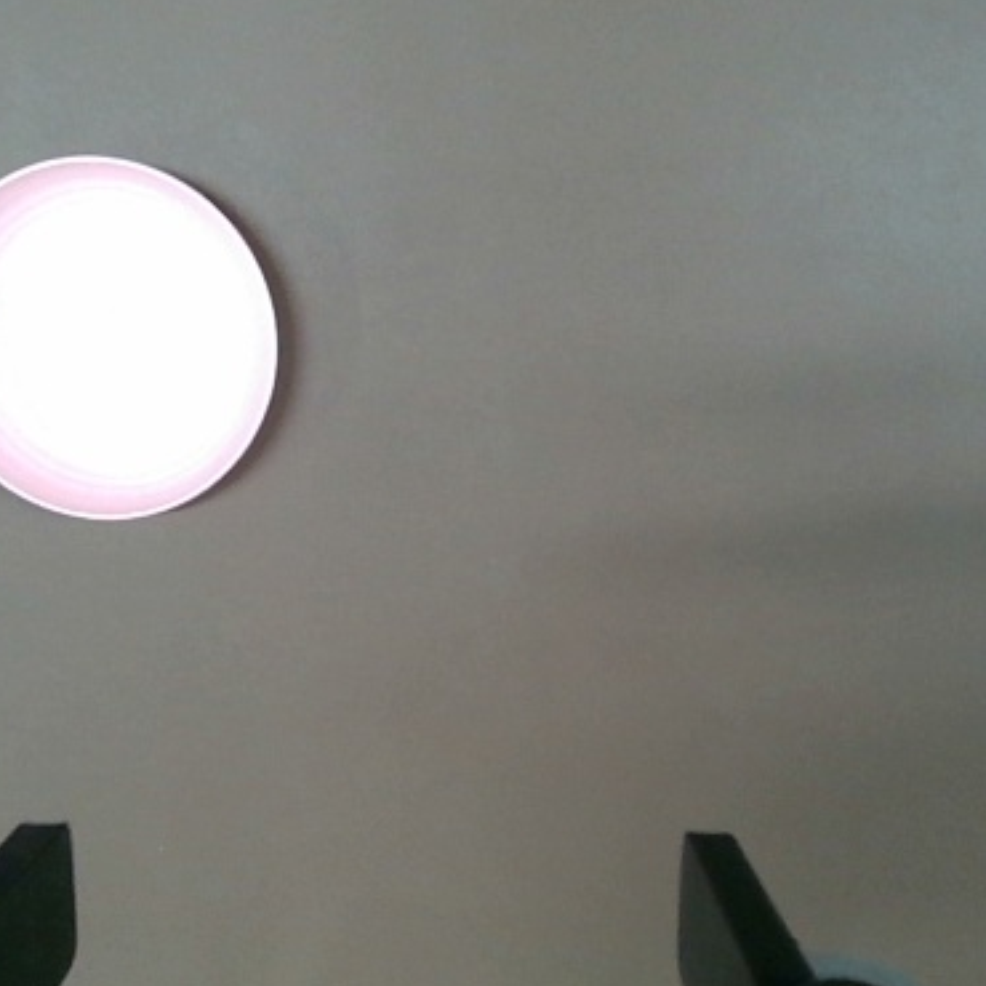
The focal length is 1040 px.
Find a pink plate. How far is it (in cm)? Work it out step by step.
Pixel: (99, 315)
Opposite edges: (98, 158), (98, 518)
Span in pixels = 518 - 158 = 360 px
Real span ≈ 19.6 cm
Depth = focal length · real span / span in pixels = 1040 · 19.6 / 360 = 56.6 cm
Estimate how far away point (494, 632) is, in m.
0.62
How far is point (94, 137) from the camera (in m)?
0.56
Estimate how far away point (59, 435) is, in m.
0.59
